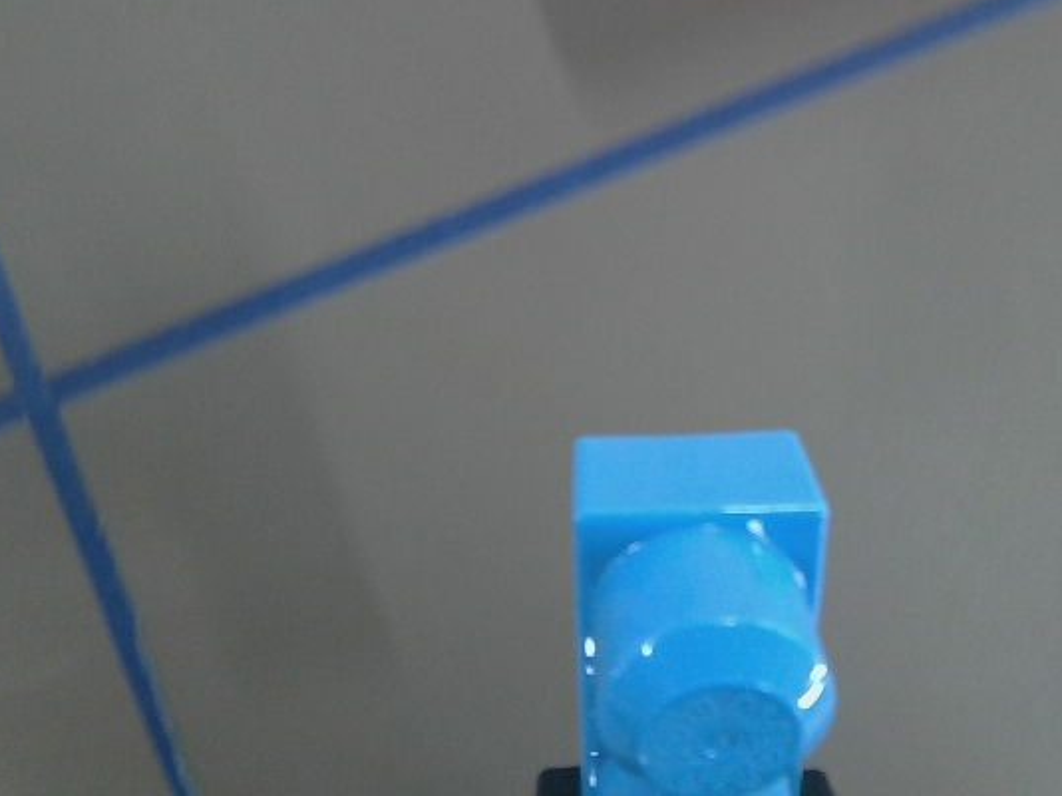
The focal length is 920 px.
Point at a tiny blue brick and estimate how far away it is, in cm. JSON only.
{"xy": [708, 711], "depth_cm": 12.3}
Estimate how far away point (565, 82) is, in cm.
33.5
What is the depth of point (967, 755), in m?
0.357
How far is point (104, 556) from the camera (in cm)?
31.9
